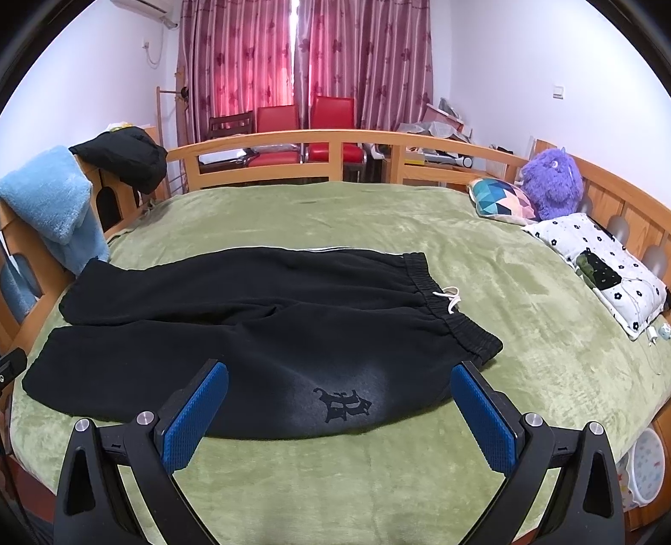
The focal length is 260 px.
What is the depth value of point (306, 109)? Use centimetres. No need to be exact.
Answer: Approx. 200 cm.
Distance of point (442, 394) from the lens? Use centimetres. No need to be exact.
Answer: Approx. 31 cm.
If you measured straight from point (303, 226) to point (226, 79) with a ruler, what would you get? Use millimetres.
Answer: Approx. 2115 mm.
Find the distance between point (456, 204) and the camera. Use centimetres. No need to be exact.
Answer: Approx. 101 cm.
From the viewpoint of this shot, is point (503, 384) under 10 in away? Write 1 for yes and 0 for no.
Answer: 0
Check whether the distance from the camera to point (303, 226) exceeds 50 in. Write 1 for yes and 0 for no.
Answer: 0
